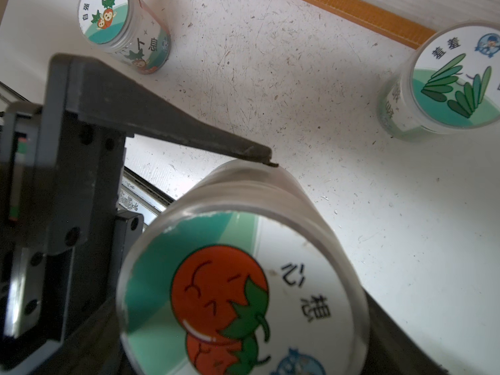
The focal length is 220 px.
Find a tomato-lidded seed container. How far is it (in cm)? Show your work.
Position in the image: (240, 294)
Endpoints: (121, 267), (352, 267)
Span in pixels = 352 - 121 = 231 px
Actual span ~ 6.2 cm
Depth = focal length * actual span / span in pixels = 220 * 6.2 / 231 = 5.9 cm
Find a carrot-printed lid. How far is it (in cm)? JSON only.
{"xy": [102, 8], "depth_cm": 27.3}
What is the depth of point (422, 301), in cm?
26.5
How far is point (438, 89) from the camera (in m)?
0.188
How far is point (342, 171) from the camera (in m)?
0.286
